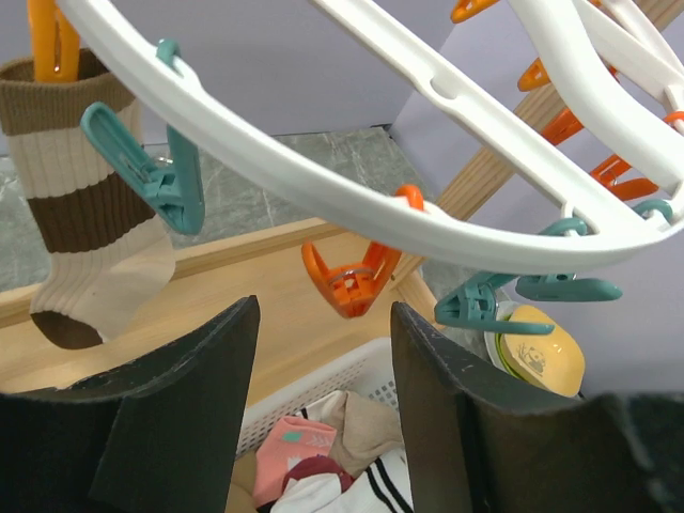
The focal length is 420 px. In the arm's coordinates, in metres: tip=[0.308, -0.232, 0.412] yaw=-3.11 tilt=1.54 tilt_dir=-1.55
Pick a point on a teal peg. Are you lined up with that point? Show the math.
Teal peg: at (144, 171)
Going straight down, the gripper lands at: (324, 308)
Gap right in the image ≈ -0.074 m
Gap up in the image ≈ 0.048 m
Image right, in the arm's axes = (cos(yaw), sin(yaw)) = (cos(-3.11), sin(-3.11)) = (-1.000, -0.032)
Image up, in the arm's axes = (-sin(yaw), cos(yaw)) = (0.032, -1.000)
Move = gap right * image right + gap up * image up = -0.074 * (-1.000, -0.032) + 0.048 * (0.032, -1.000) = (0.076, -0.046) m
Goal = tip + move = (0.308, -0.232) + (0.076, -0.046) = (0.384, -0.278) m
Distance to move = sqrt(0.076^2 + (-0.046)^2) = 0.089 m
Lined up (within 0.02 m)? 0.089 >= 0.02, so no
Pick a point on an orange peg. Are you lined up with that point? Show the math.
Orange peg: at (353, 283)
Going straight down, the gripper lands at: (324, 308)
Gap right in the image ≈ 0.005 m
Gap up in the image ≈ 0.005 m
Image right, in the arm's axes = (cos(yaw), sin(yaw)) = (cos(-3.11), sin(-3.11)) = (-1.000, -0.032)
Image up, in the arm's axes = (-sin(yaw), cos(yaw)) = (0.032, -1.000)
Move = gap right * image right + gap up * image up = 0.005 * (-1.000, -0.032) + 0.005 * (0.032, -1.000) = (-0.005, -0.005) m
Goal = tip + move = (0.308, -0.232) + (-0.005, -0.005) = (0.303, -0.237) m
Distance to move = sqrt((-0.005)^2 + (-0.005)^2) = 0.007 m
Lined up (within 0.02 m)? 0.007 < 0.02, so yes
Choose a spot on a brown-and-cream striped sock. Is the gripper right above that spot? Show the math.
Brown-and-cream striped sock: at (86, 214)
Going straight down, the gripper lands at: (324, 308)
Gap right in the image ≈ -0.115 m
Gap up in the image ≈ 0.094 m
Image right, in the arm's axes = (cos(yaw), sin(yaw)) = (cos(-3.11), sin(-3.11)) = (-1.000, -0.032)
Image up, in the arm's axes = (-sin(yaw), cos(yaw)) = (0.032, -1.000)
Move = gap right * image right + gap up * image up = -0.115 * (-1.000, -0.032) + 0.094 * (0.032, -1.000) = (0.118, -0.090) m
Goal = tip + move = (0.308, -0.232) + (0.118, -0.090) = (0.426, -0.322) m
Distance to move = sqrt(0.118^2 + (-0.090)^2) = 0.148 m
Lined up (within 0.02 m)? 0.148 >= 0.02, so no
